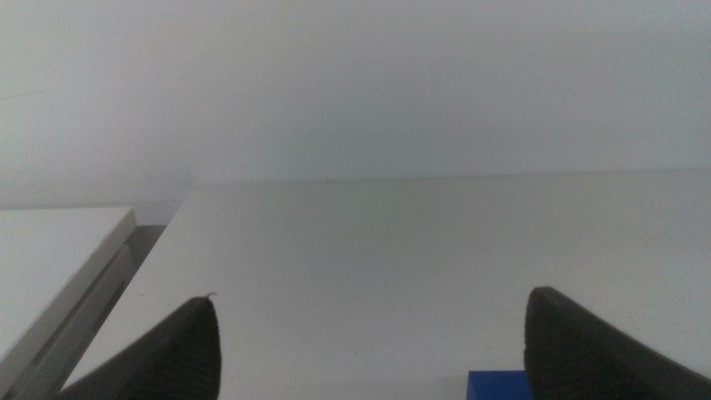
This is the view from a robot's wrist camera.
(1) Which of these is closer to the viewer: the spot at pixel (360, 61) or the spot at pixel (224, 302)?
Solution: spot at pixel (224, 302)
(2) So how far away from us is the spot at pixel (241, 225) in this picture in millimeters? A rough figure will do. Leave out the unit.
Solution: 549
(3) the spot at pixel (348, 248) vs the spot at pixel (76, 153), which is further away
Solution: spot at pixel (76, 153)
